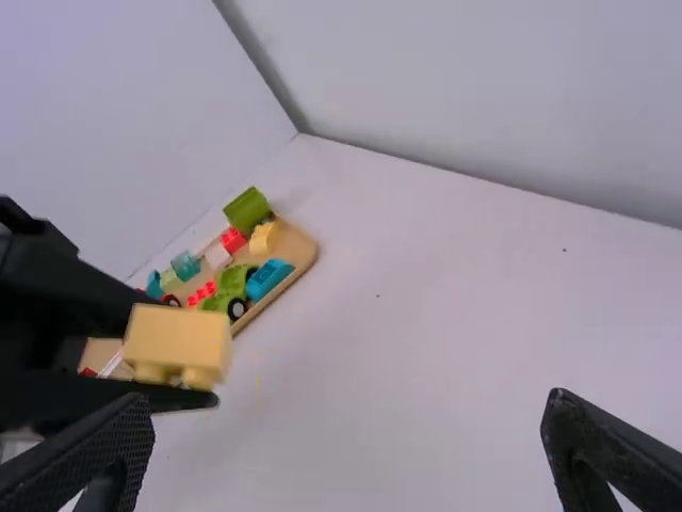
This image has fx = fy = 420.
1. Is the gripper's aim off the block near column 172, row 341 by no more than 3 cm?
No.
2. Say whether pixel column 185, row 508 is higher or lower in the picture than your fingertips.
Pixel column 185, row 508 is lower in the picture.
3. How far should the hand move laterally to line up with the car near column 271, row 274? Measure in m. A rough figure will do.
0.09 m to the left or so.
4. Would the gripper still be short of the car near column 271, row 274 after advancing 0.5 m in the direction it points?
No.
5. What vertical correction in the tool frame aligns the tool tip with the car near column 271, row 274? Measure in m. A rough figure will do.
Shift 0.16 m down.
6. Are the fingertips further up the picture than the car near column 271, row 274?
No.
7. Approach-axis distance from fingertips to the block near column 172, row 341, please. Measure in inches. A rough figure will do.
The block near column 172, row 341: 2 in.
